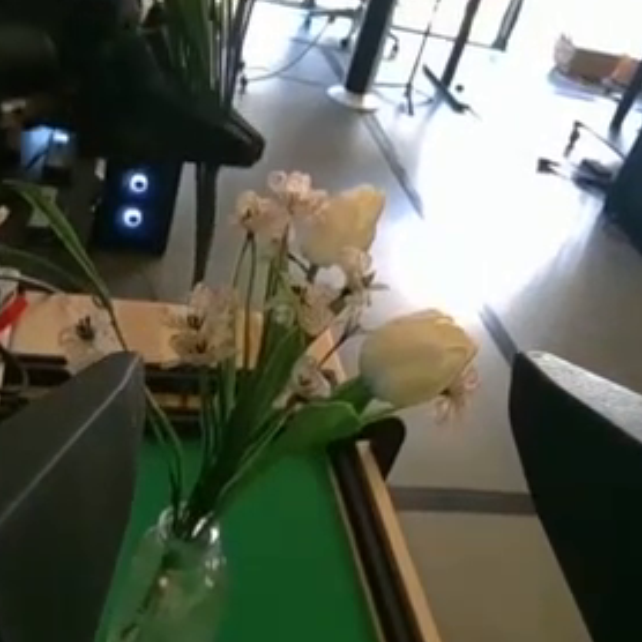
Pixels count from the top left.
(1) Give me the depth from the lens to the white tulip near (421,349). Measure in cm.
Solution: Approximately 27.5 cm.
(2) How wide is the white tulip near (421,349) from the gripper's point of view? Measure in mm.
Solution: About 42 mm, judging by the image.
